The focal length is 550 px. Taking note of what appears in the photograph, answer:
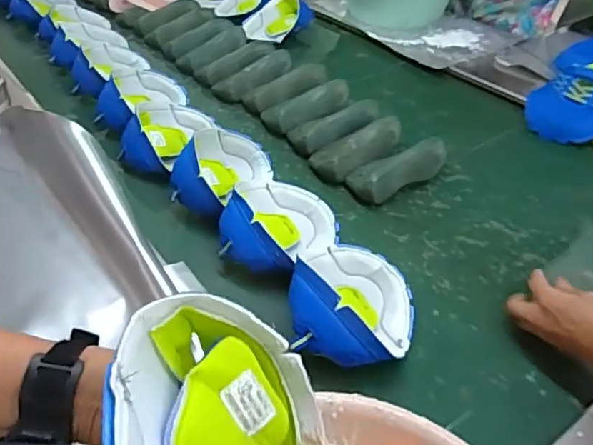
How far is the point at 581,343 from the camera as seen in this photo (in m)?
0.643

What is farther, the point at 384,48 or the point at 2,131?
the point at 384,48

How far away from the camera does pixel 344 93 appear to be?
1095 millimetres

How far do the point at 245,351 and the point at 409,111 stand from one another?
898 millimetres

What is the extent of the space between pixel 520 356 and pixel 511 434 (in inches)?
4.29

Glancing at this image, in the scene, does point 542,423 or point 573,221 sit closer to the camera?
point 542,423

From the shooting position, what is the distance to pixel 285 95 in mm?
1103

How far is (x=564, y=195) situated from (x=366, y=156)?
32.1cm

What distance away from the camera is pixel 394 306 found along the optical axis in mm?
743

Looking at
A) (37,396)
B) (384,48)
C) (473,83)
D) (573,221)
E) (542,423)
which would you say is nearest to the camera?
(37,396)

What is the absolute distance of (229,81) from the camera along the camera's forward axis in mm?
1143

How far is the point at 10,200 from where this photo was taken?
2.760ft

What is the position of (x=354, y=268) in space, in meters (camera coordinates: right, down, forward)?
(0.071, 0.058, 0.758)

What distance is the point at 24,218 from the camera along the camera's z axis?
0.819 meters

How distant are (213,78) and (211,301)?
3.091 feet

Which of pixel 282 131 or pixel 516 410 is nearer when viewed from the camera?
pixel 516 410

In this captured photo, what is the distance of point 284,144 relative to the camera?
1.022 m

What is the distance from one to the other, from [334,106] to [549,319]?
1.827 ft

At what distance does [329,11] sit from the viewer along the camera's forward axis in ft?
4.942

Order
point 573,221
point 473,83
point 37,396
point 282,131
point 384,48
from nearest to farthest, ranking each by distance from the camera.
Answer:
point 37,396, point 573,221, point 282,131, point 473,83, point 384,48

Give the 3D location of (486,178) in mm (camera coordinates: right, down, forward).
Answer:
(321, -82, 1006)

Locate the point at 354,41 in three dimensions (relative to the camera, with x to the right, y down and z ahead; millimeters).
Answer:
(139, -470, 1403)

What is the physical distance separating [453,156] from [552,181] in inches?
6.34
